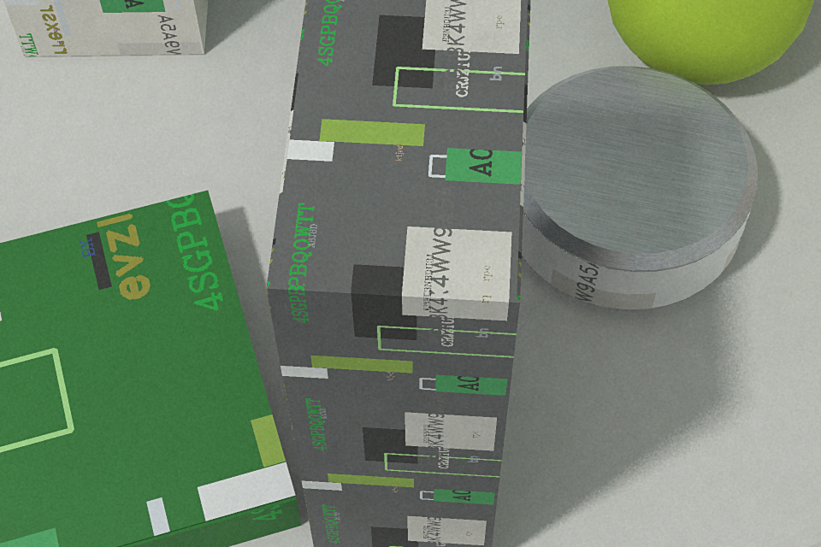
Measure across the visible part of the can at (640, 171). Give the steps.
Physical size ≈ 8.7 cm
Endpoints: (636, 309), (644, 67)
Apparent size = √((644 − 636)² + (309 − 67)²) = 242 px
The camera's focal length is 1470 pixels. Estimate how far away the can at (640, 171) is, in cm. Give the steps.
Depth = focal length × physical size ÷ apparent size = 1470 × 8.7 ÷ 242 = 52.8 cm
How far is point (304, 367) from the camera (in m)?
0.352
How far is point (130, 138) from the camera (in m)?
0.548
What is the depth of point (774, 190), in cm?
53.4
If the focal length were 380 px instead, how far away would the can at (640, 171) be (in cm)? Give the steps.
Depth = focal length × physical size ÷ apparent size = 380 × 8.7 ÷ 242 = 13.7 cm
